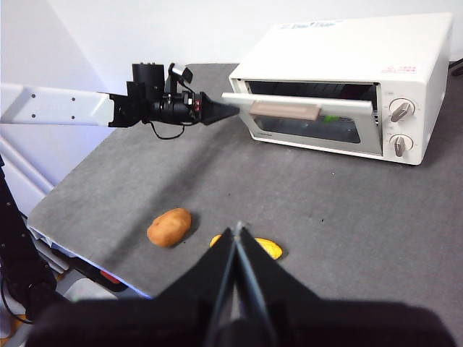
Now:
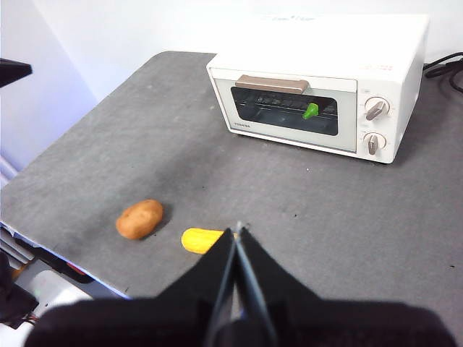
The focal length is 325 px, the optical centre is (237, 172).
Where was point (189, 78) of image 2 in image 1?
[212, 89]
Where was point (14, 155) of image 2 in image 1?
[49, 169]
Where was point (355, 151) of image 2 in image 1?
[382, 153]
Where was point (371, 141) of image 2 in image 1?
[397, 143]
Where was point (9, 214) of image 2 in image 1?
[47, 225]
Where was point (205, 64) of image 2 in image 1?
[227, 75]
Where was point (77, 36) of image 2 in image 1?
[105, 55]
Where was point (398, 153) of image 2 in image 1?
[427, 154]
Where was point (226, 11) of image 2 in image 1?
[246, 22]
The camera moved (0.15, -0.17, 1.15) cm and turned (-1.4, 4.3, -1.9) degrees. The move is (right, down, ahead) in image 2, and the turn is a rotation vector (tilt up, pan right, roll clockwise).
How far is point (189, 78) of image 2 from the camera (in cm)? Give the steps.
Match in image 1: (212, 89)
Lens distortion: small
Corrected for the turn = (212, 89) rotated by (1.4, -4.3, 1.9) degrees = (190, 79)
Shift in x = 190 - 189 = 1 px, too small to triangulate
Estimated depth ≈ 103.4 cm
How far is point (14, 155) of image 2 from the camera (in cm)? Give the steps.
Match in image 1: (49, 169)
Lens distortion: small
Corrected for the turn = (49, 169) rotated by (1.4, -4.3, 1.9) degrees = (15, 154)
Shift in x = 15 - 14 = 1 px, too small to triangulate
Estimated depth ≈ 147.3 cm
